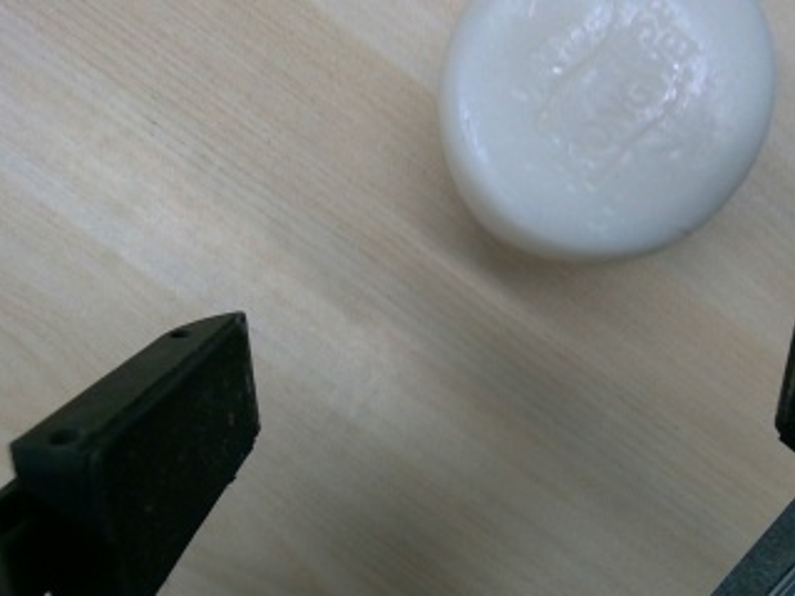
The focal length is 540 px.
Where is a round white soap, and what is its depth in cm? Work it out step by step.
Location: (607, 95)
Edges: (443, 130), (766, 130)
Size in pixels = 766 − 443 = 323 px
Physical size ≈ 6.1 cm
Depth = focal length × physical size / size in pixels = 540 × 6.1 / 323 = 10.2 cm
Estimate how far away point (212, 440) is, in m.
0.077
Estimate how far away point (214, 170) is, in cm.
13.9
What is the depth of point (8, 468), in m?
0.151
